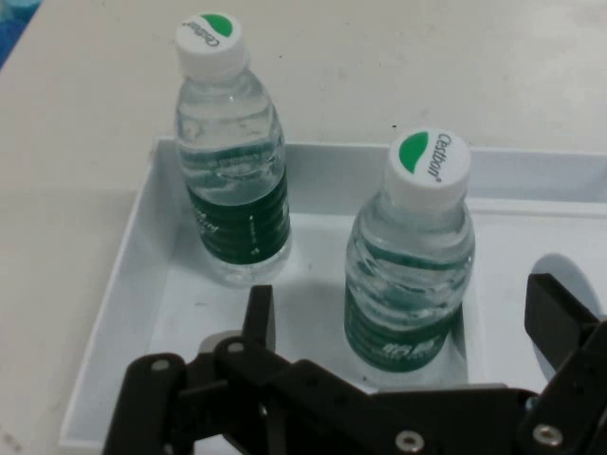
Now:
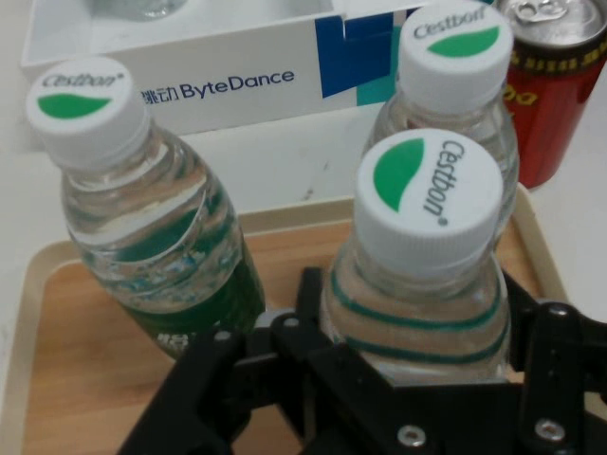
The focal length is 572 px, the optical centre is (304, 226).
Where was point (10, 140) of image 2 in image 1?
[40, 435]
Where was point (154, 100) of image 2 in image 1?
out of view
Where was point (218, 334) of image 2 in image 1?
on the gripper
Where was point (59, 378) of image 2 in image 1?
out of view
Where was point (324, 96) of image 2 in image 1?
out of view
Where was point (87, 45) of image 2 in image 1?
[157, 310]
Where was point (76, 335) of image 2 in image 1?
out of view
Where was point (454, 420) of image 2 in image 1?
on the gripper
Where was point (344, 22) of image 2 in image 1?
out of view
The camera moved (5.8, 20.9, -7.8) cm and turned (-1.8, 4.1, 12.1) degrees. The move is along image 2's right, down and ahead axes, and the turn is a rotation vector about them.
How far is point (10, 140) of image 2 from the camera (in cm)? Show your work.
Same point in image 1: (40, 435)
Lens distortion: small
Without the rotation = (40, 435) rotated by (1.8, -4.1, -12.1) degrees = (42, 477)
Parallax in y = 477 − 140 = 337 px
Pixels from centre = 477 − 226 = 251 px
Depth = (focal length × move down − pixels from centre × move ahead) / parallax = (572 × 20.9 − 251 × (-7.8)) / 337 = (11954.8 − (-1957.8)) / 337 = 13912.6 / 337 = 41.3 cm
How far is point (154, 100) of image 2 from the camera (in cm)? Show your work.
Same point in image 1: out of view, so can't triangulate
Depth ≈ 37.6 cm
